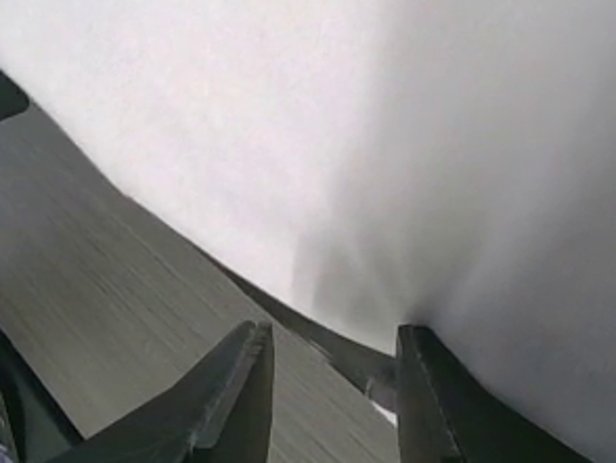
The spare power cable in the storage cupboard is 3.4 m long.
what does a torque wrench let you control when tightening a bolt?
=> the tightening torque applied
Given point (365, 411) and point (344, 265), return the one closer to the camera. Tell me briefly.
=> That's point (344, 265).
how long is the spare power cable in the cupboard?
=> The spare power cable is 3.4 m long.
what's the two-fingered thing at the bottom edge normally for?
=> grasping and holding objects
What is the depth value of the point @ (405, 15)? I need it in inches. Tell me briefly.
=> Maybe 4.7 inches.
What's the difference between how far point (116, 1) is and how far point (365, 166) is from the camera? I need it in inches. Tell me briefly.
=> Point (116, 1) sits 1.8 inches further back.
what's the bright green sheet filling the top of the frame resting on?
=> it's whitish, not green; on a grey wood-grain surface
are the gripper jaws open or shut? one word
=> Open
